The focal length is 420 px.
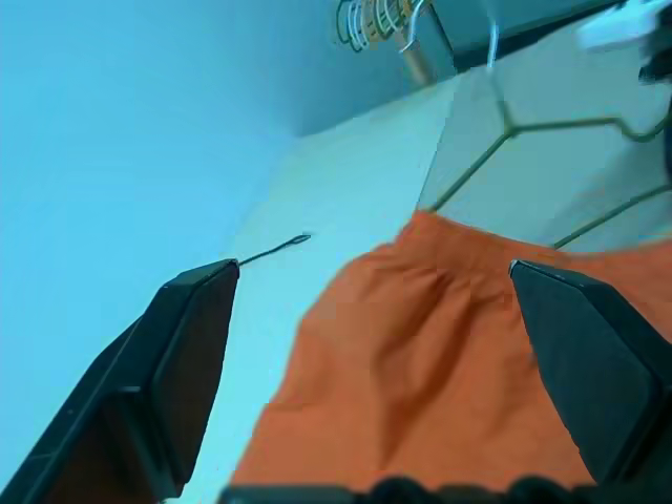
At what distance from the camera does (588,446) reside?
0.248ft

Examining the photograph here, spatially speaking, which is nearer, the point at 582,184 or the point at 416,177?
the point at 582,184

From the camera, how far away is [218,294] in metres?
0.09

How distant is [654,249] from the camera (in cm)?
27.0

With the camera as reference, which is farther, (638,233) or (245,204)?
(245,204)

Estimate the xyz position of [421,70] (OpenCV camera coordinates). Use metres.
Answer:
(0.150, -0.326, 0.724)

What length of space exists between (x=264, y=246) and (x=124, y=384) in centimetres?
59.7

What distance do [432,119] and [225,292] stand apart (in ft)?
1.96

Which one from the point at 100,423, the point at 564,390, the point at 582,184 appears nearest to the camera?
the point at 100,423

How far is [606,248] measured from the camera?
0.30 m

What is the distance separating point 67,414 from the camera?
0.06 m

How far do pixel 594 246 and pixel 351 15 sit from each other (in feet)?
1.67

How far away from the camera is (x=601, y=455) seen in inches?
2.83

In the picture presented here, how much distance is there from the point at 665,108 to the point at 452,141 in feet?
0.75

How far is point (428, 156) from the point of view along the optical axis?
0.55 meters

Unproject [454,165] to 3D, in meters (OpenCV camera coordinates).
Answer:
(0.143, -0.109, 0.501)

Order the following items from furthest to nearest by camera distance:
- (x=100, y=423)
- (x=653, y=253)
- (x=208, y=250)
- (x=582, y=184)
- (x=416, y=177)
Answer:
(x=208, y=250) → (x=416, y=177) → (x=582, y=184) → (x=653, y=253) → (x=100, y=423)

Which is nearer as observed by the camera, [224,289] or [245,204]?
[224,289]

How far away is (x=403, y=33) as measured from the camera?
26.13 inches

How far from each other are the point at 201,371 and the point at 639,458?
0.07 m

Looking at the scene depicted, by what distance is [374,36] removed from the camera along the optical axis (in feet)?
2.03

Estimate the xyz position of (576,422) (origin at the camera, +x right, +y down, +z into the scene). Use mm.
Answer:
(46, 32, 79)

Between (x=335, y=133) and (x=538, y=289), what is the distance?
0.77 meters
